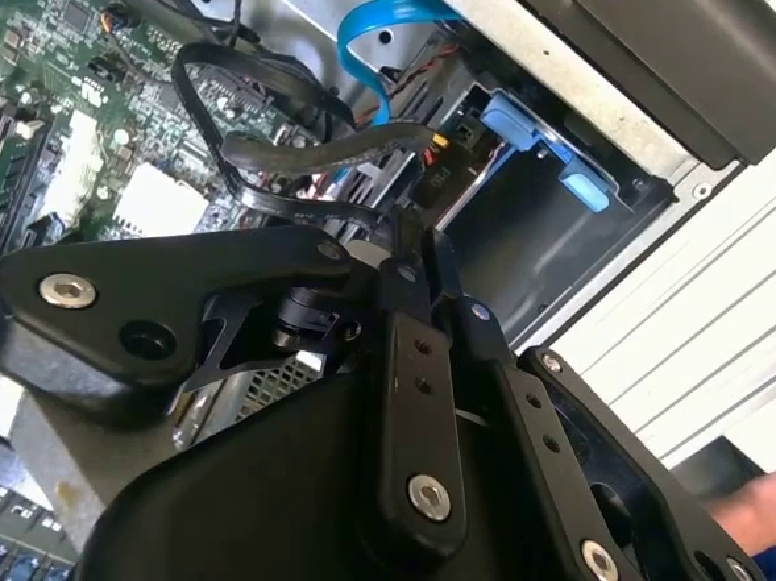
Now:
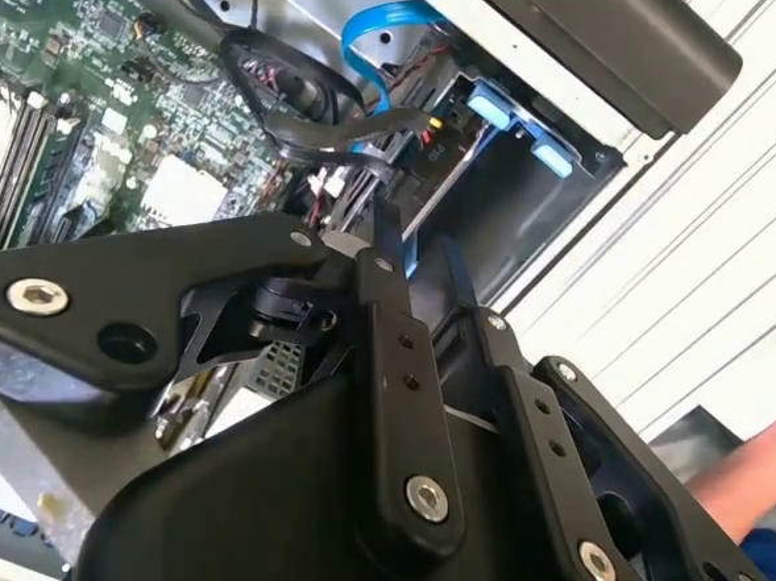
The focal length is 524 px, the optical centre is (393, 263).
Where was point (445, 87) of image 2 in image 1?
[457, 100]
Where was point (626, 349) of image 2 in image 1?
[643, 378]
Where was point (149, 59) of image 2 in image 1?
[120, 56]
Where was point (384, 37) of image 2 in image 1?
[383, 36]
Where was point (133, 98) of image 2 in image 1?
[103, 99]
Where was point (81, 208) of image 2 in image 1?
[47, 219]
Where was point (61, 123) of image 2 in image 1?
[20, 126]
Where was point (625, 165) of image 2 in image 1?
[675, 200]
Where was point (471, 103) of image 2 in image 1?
[485, 118]
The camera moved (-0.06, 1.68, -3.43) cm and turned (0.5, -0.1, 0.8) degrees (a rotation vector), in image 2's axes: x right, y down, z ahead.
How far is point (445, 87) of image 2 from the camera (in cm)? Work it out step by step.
Match in image 1: (457, 100)
Lens distortion: small
Without the rotation = (457, 100) rotated by (-0.5, 0.1, -0.8) degrees = (456, 104)
Parallax in y = 104 - 87 = 17 px
Pixels from centre = 104 - 263 = -159 px
Depth = (focal length * move down - pixels from centre * move ahead) / parallax = (524 * 1.68 - (-159) * (-3.43)) / 17 = (880.32 - 545.37) / 17 = 334.95 / 17 = 19.7 cm
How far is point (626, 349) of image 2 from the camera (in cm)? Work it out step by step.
Match in image 1: (643, 378)
Lens distortion: small
Without the rotation = (643, 378) rotated by (-0.5, 0.1, -0.8) degrees = (646, 379)
Parallax in y = 379 - 349 = 30 px
Pixels from centre = 379 - 263 = 116 px
Depth = (focal length * move down - pixels from centre * move ahead) / parallax = (524 * 1.68 - 116 * (-3.43)) / 30 = (880.32 - (-397.88)) / 30 = 1278.2 / 30 = 42.6 cm
